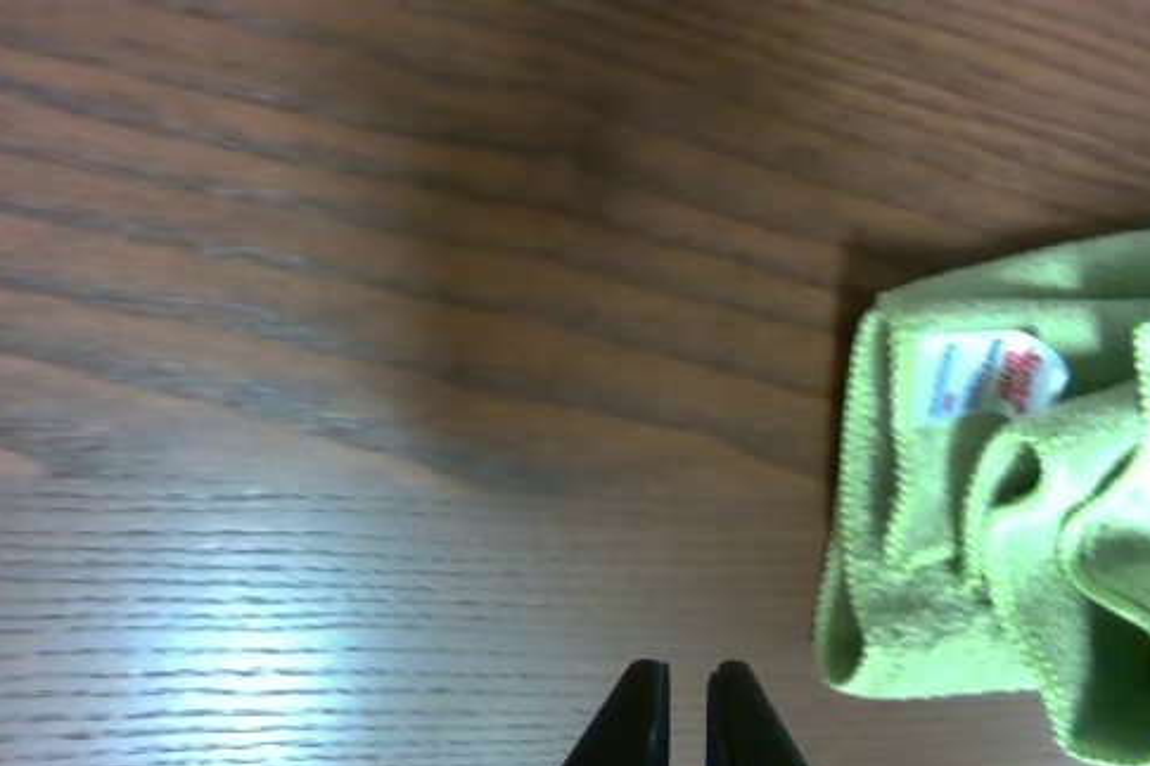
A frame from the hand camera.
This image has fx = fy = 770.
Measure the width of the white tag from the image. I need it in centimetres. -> I'd estimate 1.7 cm.
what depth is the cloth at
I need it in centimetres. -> Approximately 17.1 cm.
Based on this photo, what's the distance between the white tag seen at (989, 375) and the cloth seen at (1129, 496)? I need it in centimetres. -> About 4.5 cm.
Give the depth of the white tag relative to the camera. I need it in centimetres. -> It's roughly 16.3 cm from the lens.
